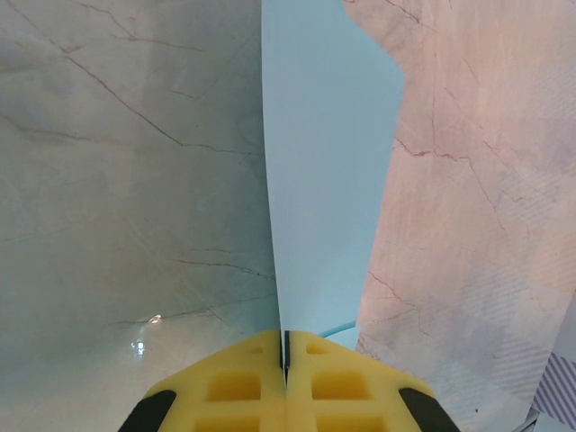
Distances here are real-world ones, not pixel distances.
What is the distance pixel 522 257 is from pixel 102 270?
0.313m

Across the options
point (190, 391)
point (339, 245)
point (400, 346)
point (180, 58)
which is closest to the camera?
point (190, 391)

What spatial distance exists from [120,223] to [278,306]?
2.53 inches

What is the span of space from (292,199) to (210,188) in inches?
1.25

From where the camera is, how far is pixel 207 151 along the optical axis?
96 millimetres

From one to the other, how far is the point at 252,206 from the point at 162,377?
0.190ft

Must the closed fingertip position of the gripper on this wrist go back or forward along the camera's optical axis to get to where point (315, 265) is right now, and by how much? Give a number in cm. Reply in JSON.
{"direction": "forward", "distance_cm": 4.3}

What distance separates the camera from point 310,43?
10.7 cm

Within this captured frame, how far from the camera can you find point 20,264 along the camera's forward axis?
75 mm

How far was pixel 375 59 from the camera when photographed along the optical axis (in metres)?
0.126

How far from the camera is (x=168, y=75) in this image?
84 mm

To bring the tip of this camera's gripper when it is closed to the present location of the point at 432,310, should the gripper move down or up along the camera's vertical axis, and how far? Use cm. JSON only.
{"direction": "down", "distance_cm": 2.0}

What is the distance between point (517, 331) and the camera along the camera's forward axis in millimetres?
335

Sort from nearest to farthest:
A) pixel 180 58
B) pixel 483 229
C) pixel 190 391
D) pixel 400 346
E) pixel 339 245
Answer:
pixel 190 391
pixel 180 58
pixel 339 245
pixel 400 346
pixel 483 229

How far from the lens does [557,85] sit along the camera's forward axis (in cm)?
23.9

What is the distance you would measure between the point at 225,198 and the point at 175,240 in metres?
0.019

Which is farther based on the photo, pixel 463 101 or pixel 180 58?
pixel 463 101

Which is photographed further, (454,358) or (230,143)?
(454,358)

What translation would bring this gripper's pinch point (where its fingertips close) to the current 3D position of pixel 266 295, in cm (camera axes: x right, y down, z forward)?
(-0.6, -0.8, 3.0)

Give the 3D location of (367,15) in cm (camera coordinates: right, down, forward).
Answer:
(2.9, -6.8, 11.8)

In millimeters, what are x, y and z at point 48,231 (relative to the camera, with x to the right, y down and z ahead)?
(-52, 3, 77)

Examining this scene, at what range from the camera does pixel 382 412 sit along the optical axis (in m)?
0.057

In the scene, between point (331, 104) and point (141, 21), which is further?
point (331, 104)

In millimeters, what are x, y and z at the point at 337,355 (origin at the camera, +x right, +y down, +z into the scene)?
(12, 29, 75)

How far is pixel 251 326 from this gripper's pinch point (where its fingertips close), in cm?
3.1

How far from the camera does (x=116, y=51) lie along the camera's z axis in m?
0.077

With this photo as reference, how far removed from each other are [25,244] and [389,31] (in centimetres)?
12.9
